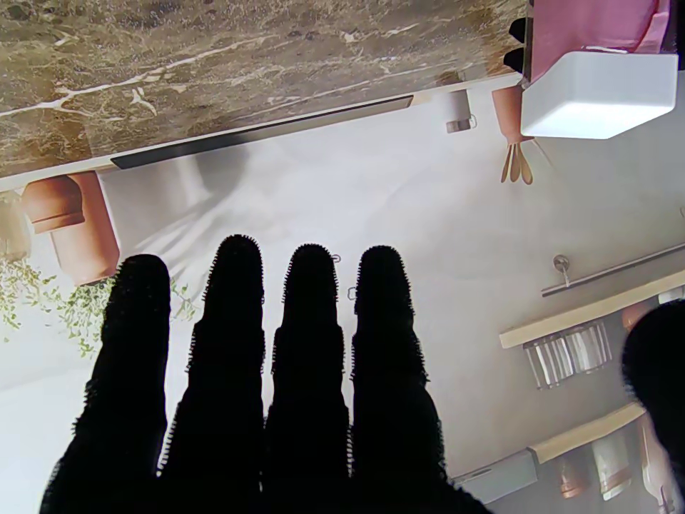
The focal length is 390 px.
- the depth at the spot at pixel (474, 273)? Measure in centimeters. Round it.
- About 72 centimeters
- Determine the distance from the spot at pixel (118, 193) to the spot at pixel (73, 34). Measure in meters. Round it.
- About 0.37 meters
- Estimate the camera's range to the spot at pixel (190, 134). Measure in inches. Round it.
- About 19 inches
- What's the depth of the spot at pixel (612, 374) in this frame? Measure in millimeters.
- About 797 millimeters
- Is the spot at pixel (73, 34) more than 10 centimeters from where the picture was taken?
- Yes
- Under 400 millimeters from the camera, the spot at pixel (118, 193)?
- No
